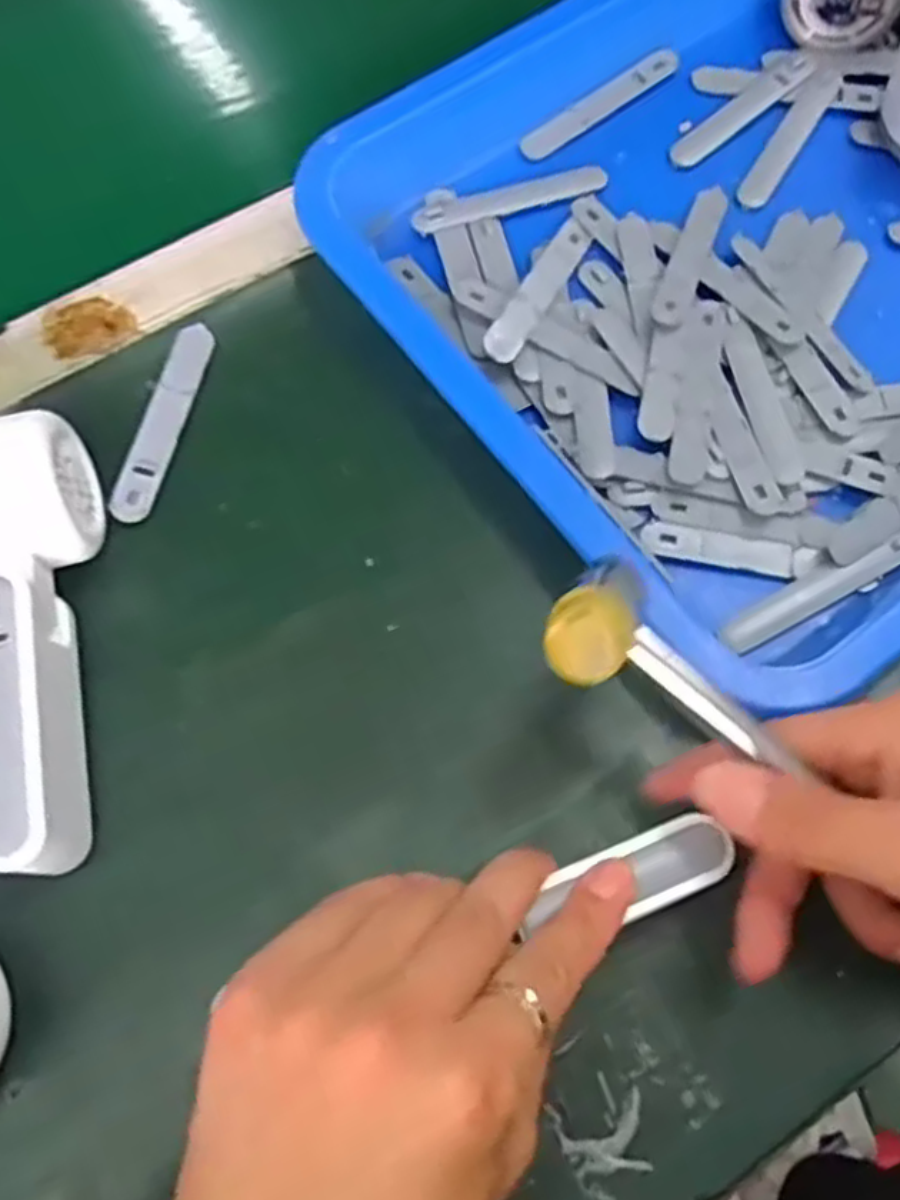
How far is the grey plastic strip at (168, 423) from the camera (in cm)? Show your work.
Edge pixels: (203, 323), (122, 523)
Actual span ≈ 9.1 cm
Span in pixels = √((203 - 122)² + (523 - 323)²) = 216 px
Focal length ≈ 930 px
Depth = focal length × actual span / span in pixels = 930 × 9.1 / 216 = 39.2 cm
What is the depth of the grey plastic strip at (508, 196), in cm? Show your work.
Edge pixels: (411, 223), (607, 177)
Actual span ≈ 9.3 cm
Span in pixels = √((607 - 411)² + (223 - 177)²) = 201 px
Depth = focal length × actual span / span in pixels = 930 × 9.3 / 201 = 43.0 cm
